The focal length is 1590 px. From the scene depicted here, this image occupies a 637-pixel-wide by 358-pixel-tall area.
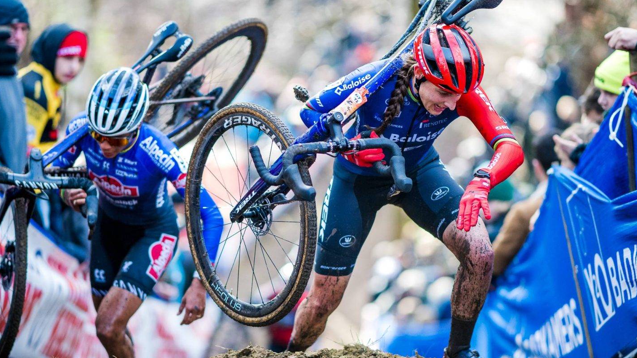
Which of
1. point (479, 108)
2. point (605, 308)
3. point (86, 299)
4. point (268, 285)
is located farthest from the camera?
point (268, 285)

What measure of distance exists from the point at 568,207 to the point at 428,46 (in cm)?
477

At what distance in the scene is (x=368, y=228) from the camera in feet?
38.1

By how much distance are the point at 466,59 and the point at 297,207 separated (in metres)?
15.9

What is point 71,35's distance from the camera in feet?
57.7

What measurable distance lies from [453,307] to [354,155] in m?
1.24

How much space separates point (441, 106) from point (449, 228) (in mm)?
947

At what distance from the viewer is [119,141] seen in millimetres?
12321

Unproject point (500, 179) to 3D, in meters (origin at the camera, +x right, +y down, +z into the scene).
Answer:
(1.14, 0.00, 10.02)

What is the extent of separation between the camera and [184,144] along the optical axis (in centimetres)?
1537

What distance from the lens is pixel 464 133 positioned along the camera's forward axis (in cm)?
4397

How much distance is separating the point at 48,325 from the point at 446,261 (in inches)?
312

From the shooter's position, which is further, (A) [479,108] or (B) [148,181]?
(B) [148,181]

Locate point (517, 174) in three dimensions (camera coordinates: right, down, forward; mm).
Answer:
(3759, -85, 30081)

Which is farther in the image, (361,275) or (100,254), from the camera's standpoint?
(361,275)

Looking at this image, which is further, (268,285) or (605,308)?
(268,285)

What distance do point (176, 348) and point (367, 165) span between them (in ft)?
40.7

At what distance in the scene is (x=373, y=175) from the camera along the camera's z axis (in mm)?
11152

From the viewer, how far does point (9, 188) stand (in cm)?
1264

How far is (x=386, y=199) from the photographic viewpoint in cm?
1129

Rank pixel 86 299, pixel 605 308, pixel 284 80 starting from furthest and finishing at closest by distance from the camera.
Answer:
pixel 284 80 → pixel 86 299 → pixel 605 308

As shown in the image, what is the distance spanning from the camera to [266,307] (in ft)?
34.2

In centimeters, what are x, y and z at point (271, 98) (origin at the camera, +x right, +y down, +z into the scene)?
(-104, -178, 3523)
